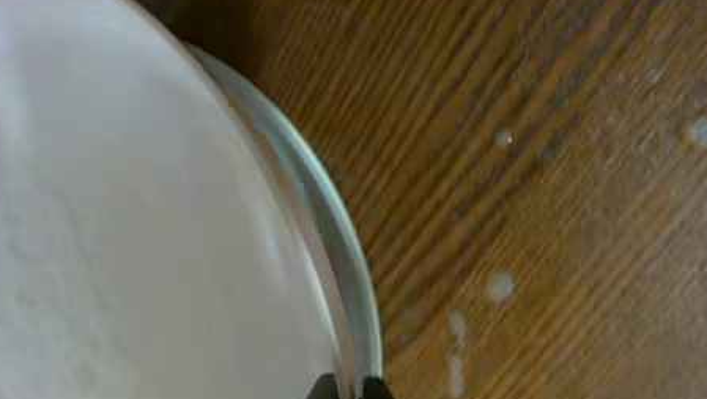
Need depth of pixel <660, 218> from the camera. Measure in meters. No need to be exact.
0.12 m.

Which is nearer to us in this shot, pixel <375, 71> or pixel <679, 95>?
Pixel <679, 95>.

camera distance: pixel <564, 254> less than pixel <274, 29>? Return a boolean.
True

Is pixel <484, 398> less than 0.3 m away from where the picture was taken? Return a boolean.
True

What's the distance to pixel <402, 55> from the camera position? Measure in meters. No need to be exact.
0.14 m.

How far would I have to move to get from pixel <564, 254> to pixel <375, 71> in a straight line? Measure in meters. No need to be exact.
0.07 m.

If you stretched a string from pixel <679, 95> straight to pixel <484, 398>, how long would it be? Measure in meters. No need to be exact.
0.09 m.

